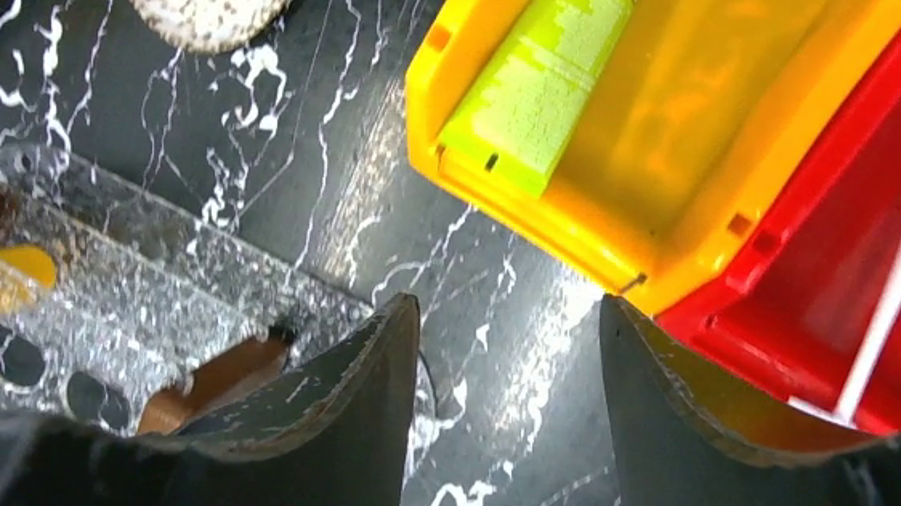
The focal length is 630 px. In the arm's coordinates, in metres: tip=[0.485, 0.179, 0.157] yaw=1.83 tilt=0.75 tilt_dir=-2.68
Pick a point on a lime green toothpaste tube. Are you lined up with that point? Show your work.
Lime green toothpaste tube: at (510, 127)
Going straight down, the gripper lands at: (564, 244)
Error right in the image ≈ -0.019 m
Error up in the image ≈ 0.045 m
Image right, in the arm's axes = (cos(yaw), sin(yaw)) = (cos(1.83), sin(1.83)) = (-0.256, 0.967)
Image up, in the arm's axes = (-sin(yaw), cos(yaw)) = (-0.967, -0.256)
Move = error right · image right + error up · image up = -0.019 · (-0.256, 0.967) + 0.045 · (-0.967, -0.256) = (-0.039, -0.030) m
Target = tip + move = (0.485, 0.179) + (-0.039, -0.030) = (0.446, 0.149) m
Length of the move = √((-0.039)² + (-0.030)²) = 0.049 m
Lined up (within 0.02 m)? 0.049 ≥ 0.02, so no
